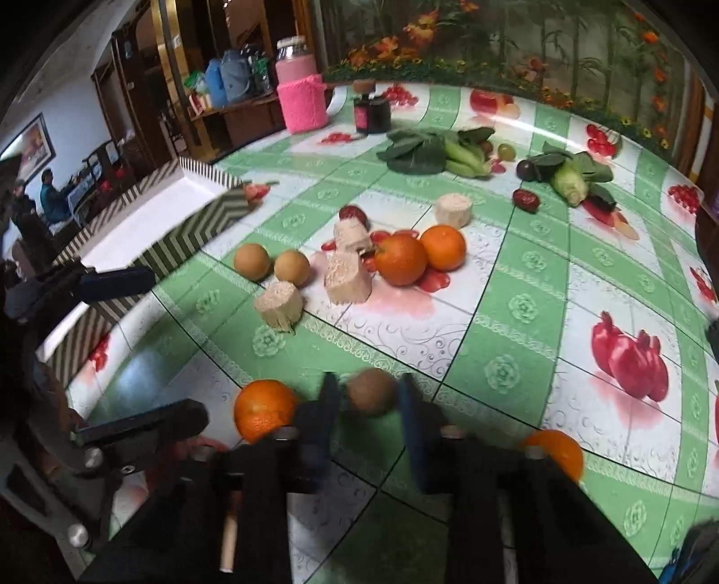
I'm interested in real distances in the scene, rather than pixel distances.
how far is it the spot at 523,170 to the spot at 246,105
1495 millimetres
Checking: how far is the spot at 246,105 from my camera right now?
1077 millimetres
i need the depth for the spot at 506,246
185 millimetres
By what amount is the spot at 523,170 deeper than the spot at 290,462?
178 millimetres
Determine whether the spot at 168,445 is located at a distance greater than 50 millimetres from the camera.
yep
